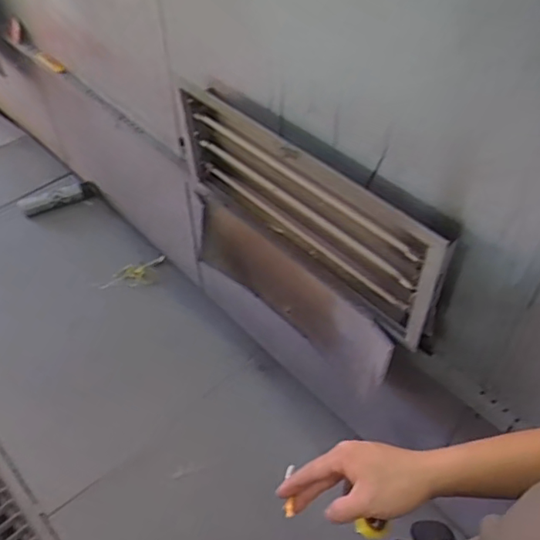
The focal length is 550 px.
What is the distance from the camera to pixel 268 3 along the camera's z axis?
914mm

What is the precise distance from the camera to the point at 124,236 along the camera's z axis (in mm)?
2176

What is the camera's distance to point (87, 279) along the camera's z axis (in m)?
1.902

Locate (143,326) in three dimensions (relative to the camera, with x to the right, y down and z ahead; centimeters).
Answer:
(-43.1, 19.3, 187.6)

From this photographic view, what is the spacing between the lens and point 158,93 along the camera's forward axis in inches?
53.71

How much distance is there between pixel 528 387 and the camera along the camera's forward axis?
96.2cm

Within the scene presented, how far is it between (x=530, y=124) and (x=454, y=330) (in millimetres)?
389

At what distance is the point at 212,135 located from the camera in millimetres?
1203

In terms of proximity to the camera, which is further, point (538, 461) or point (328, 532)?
point (328, 532)

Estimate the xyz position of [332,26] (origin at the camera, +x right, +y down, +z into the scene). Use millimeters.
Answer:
(93, -362, 821)

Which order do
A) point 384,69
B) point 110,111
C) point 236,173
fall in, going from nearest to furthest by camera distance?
point 384,69
point 236,173
point 110,111

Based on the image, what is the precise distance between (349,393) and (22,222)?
1.343 meters

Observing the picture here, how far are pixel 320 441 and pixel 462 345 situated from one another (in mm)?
783

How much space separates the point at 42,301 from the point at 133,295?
11.79 inches

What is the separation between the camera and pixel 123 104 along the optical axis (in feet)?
5.221

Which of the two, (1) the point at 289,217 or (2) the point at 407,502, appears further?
(1) the point at 289,217

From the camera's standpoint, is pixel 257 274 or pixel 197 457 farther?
pixel 197 457

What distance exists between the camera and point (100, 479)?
1.517 meters

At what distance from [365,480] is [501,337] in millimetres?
559

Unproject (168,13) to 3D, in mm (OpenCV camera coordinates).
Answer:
(-204, -517, 1113)

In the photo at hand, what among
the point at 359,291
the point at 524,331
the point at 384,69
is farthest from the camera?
the point at 359,291

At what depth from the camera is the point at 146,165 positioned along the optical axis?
1.649 m

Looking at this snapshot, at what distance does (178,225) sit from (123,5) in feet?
2.444
